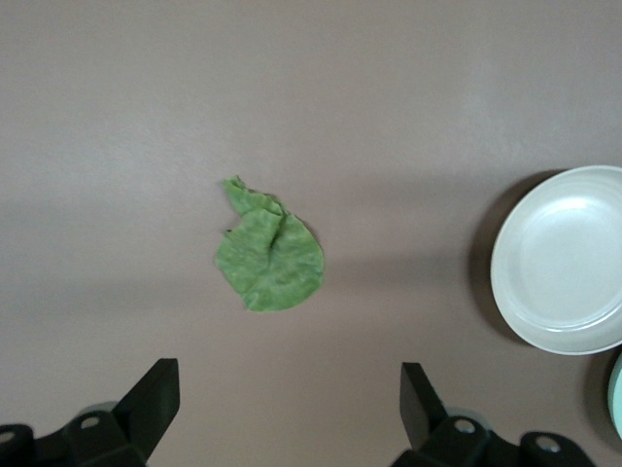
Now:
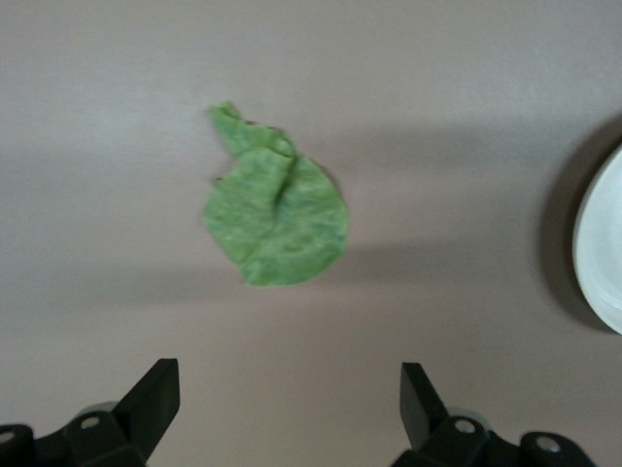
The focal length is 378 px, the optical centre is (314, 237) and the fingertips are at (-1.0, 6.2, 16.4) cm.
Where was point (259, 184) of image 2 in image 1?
[258, 234]
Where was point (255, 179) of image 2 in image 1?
[255, 231]
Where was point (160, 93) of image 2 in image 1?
[186, 170]
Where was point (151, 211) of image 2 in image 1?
[176, 254]
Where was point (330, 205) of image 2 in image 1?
[310, 249]
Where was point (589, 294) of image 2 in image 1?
[503, 310]
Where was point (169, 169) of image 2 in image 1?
[191, 224]
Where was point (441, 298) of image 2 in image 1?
[398, 319]
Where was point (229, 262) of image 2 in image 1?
[235, 293]
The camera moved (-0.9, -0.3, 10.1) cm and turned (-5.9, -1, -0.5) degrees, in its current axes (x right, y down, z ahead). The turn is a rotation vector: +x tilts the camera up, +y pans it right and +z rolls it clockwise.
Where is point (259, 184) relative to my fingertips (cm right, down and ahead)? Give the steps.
In image 1: (258, 234)
Lens distortion: small, but the shift is too small to rely on once the turn is undone
Depth by eye ≈ 27.4 cm
Right of the camera = (x - centre x) × depth / focal length = (259 - 314) × 27.4 / 378 = -4.0 cm
Down from the camera = (y - centre y) × depth / focal length = (184 - 237) × 27.4 / 378 = -3.8 cm
Offset = (right, down, depth) - fingertips = (-4.0, -3.8, 27.4) - (-1.0, 6.2, 16.4) = (-3.0, -10.0, 11.0) cm
Between the fingers? no
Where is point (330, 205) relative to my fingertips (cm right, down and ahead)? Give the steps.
In image 1: (310, 249)
Lens distortion: small, but the shift is too small to rely on once the turn is undone
Depth by eye ≈ 28.8 cm
Right of the camera = (x - centre x) × depth / focal length = (330 - 314) × 28.8 / 378 = 1.2 cm
Down from the camera = (y - centre y) × depth / focal length = (205 - 237) × 28.8 / 378 = -2.4 cm
Offset = (right, down, depth) - fingertips = (1.2, -2.4, 28.8) - (-1.0, 6.2, 16.4) = (2.2, -8.6, 12.4) cm
Between the fingers? no
